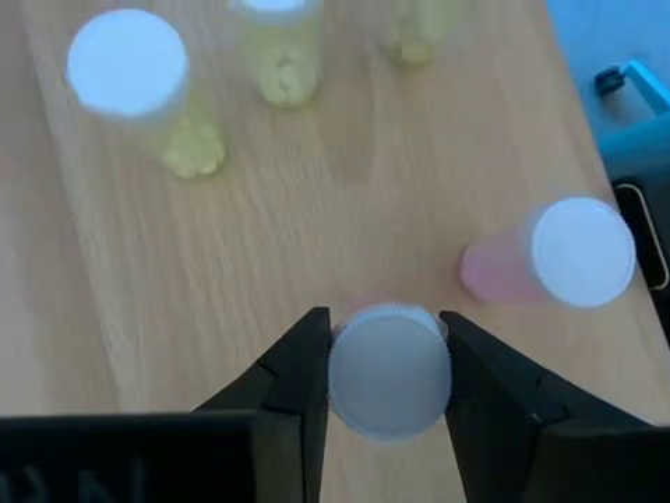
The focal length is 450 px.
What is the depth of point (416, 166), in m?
0.171
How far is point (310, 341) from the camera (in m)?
0.086
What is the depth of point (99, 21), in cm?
10.3
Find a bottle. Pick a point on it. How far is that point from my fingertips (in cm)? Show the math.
Where the fingertips would meet: at (391, 335), depth: about 11.0 cm
Bottle: at (133, 81), depth: about 10.3 cm
Forward = object depth - fingertip depth = 10.3 - 11.0 = -0.7 cm
Right of the fingertips: about -6.0 cm
Down from the fingertips: about -5.9 cm
Total distance = sqrt(forward^2 + right^2 + down^2) = sqrt((-0.7)^2 + (-6.0)^2 + (-5.9)^2) = 8.4 cm
